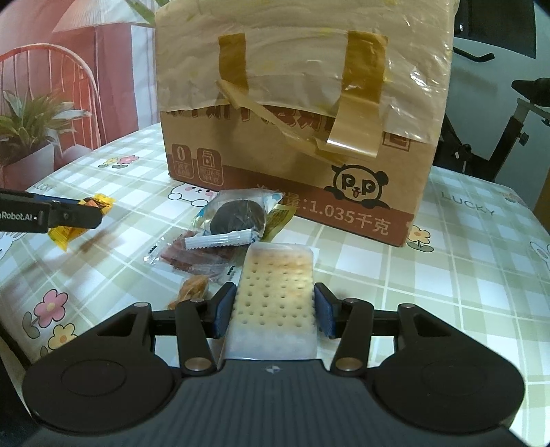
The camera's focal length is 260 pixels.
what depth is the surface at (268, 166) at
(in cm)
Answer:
~22.7 centimeters.
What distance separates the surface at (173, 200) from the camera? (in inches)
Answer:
~10.7 inches.
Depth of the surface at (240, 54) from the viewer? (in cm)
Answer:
~17.6 centimeters.
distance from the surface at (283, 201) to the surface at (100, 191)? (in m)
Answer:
~0.258 meters.
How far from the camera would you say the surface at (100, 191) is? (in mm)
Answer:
~297 millimeters.
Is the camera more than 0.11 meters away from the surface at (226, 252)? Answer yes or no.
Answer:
Yes.
